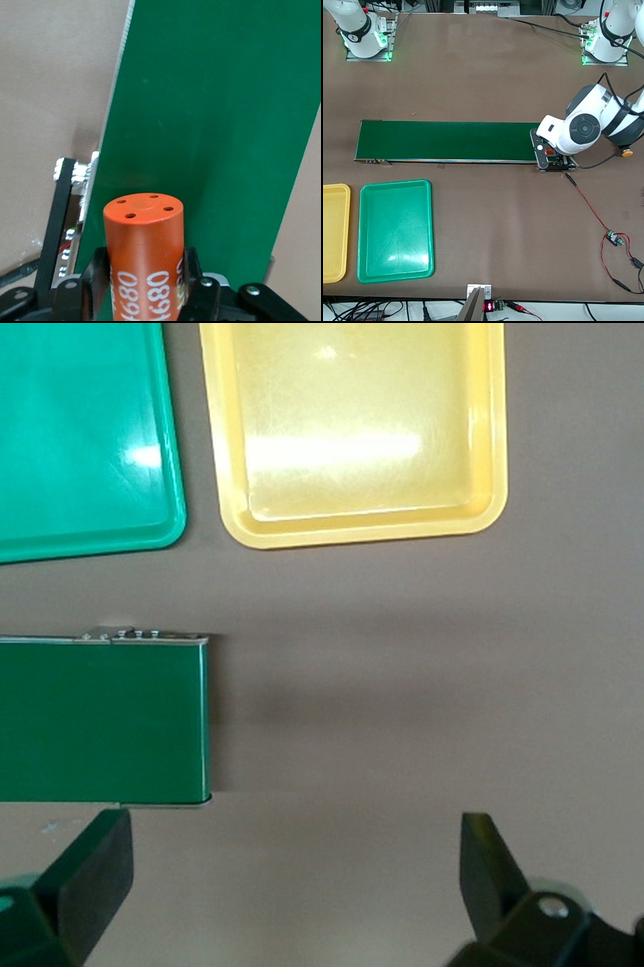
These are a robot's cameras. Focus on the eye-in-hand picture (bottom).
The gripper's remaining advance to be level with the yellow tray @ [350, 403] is 15.1 inches.
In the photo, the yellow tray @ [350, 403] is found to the right of the gripper.
